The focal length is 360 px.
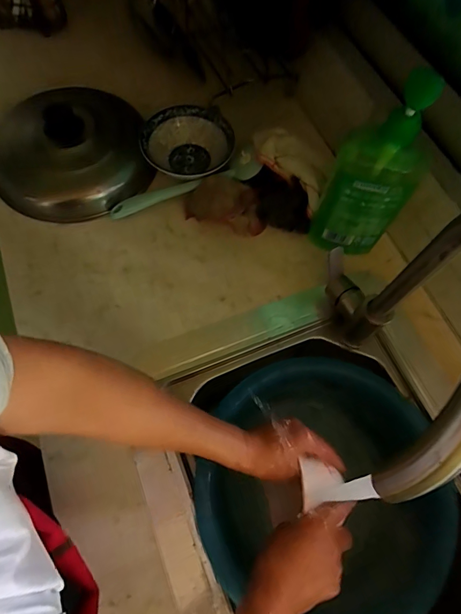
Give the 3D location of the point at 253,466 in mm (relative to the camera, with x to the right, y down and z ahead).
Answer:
(25, 173, 393)

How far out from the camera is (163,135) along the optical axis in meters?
0.613

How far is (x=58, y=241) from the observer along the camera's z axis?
557 mm

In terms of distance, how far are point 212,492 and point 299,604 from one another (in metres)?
0.158

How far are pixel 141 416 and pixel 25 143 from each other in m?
0.518

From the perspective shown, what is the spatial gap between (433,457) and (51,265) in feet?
1.741

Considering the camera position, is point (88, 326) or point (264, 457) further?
point (88, 326)

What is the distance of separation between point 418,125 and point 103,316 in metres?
0.447

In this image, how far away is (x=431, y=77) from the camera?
0.335m

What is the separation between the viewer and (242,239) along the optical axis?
1.858ft

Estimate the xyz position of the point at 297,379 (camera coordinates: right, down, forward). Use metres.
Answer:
(0.094, 0.101, 0.506)

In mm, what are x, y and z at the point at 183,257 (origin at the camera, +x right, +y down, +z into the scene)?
(-71, -75, 550)

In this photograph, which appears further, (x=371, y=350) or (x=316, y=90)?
(x=316, y=90)

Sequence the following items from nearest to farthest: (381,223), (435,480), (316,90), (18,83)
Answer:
1. (435,480)
2. (381,223)
3. (316,90)
4. (18,83)

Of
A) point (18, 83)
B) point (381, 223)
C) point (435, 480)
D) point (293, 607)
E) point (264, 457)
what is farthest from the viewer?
point (18, 83)

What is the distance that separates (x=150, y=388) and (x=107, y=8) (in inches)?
32.01

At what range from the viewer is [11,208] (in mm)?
568

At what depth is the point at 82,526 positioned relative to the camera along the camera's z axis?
40.6cm

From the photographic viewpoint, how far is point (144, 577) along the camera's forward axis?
0.397 metres

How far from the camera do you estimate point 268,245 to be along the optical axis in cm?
56.8

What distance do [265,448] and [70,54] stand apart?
880 mm

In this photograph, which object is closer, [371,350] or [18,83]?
[371,350]

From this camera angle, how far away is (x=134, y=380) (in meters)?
0.329
